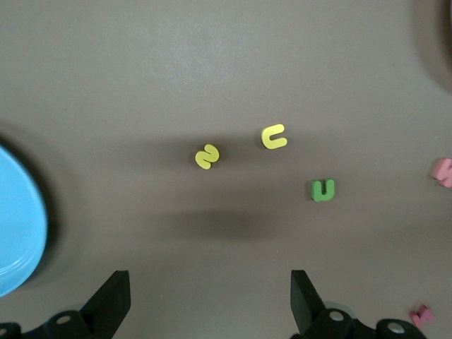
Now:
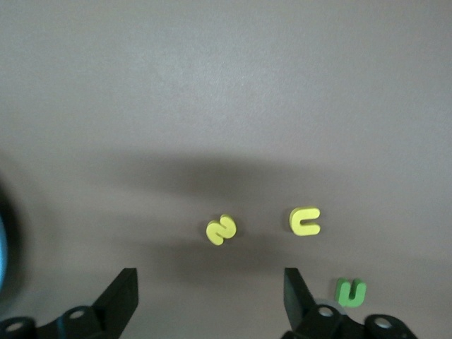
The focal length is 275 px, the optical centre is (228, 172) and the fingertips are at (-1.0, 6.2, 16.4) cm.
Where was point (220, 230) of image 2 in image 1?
[206, 156]
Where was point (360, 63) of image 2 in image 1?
out of view
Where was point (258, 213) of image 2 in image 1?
[234, 138]
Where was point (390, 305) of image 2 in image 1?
[357, 194]
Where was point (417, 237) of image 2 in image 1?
[370, 134]
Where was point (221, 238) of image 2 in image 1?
[208, 163]
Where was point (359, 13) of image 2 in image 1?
out of view
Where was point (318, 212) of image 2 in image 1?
[283, 127]
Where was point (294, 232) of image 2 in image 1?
[266, 147]
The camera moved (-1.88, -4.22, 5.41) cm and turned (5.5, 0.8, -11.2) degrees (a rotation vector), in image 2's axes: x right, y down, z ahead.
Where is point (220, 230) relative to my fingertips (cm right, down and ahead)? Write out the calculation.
Same point in image 1: (206, 156)
Lens distortion: small
Without the rotation = (206, 156) rotated by (-5.5, -0.8, 11.2) degrees = (203, 178)
Parallax in y = 178 - 230 = -52 px
Pixels from centre = 178 - 172 = 6 px
Depth = (focal length × move down - pixels from centre × move ahead) / parallax = (275 × (-4.22) - 6 × 5.41) / (-52) = (-1160.5 - 32.46) / (-52) = -1192.96 / (-52) = 22.9 cm
Right of the camera = (x - centre x) × depth / focal length = (220 - 228) × 22.9 / 275 = -0.7 cm
Down from the camera = (y - centre y) × depth / focal length = (230 - 172) × 22.9 / 275 = 4.8 cm
Offset = (right, down, depth) - fingertips = (-0.7, 4.8, 22.9) - (-1.0, 6.2, 16.4) = (0.3, -1.4, 6.5) cm
Between the fingers? no
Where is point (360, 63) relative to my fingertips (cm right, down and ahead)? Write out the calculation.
Same point in image 1: out of view, so can't triangulate
Estimated depth ≈ 21.7 cm
Right of the camera ≈ 10.6 cm
Down from the camera ≈ -8.7 cm
Offset = (right, down, depth) - fingertips = (10.6, -8.7, 21.7) - (-1.0, 6.2, 16.4) = (11.6, -14.9, 5.3) cm
Between the fingers? no
